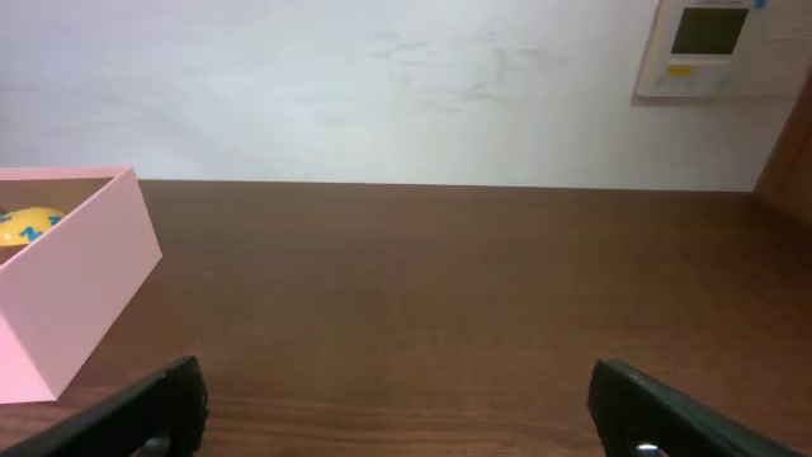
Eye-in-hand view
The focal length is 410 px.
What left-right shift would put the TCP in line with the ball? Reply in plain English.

The lateral offset of the ball from the gripper fingertips is 33.3 cm left.

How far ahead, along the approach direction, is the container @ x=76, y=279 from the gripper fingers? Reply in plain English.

Ignoring sideways offset, the container is ahead of the fingertips along the approach axis by 18.9 cm.

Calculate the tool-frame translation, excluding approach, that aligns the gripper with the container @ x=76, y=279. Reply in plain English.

The sideways and vertical offset from the gripper's axis to the container @ x=76, y=279 is 24.7 cm left and 9.3 cm down.

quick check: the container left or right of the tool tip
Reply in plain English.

Horizontally, the container is offset from the gripper to the left.

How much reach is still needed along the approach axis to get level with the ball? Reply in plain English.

Along the tool axis, the ball sits beyond the tool tip by 25.1 cm.

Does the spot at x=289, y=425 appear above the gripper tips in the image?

No.

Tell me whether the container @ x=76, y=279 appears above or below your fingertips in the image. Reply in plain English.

In the image, the container @ x=76, y=279 is above the fingertips.

